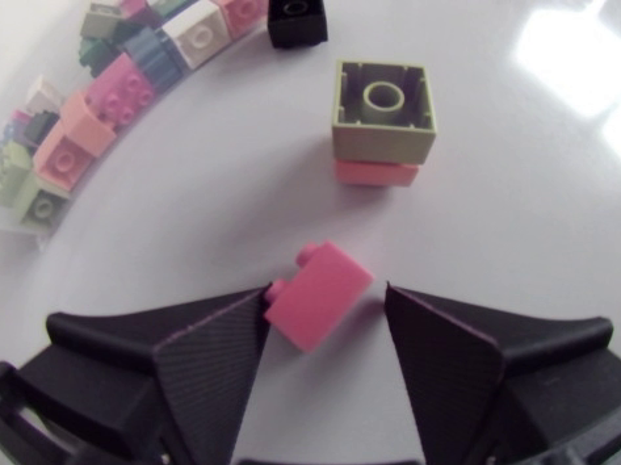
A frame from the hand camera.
Query: Which one is deeper in the image, the black brick seen at x=296, y=20 or the red brick seen at x=317, y=296?
Result: The black brick
Query: The red brick seen at x=317, y=296 — real length? Round it.
Result: 0.03 m
Query: Is the breadth of the red brick seen at x=317, y=296 smaller than 0.05 m? Write 1 for yes and 0 for no.
Result: 1
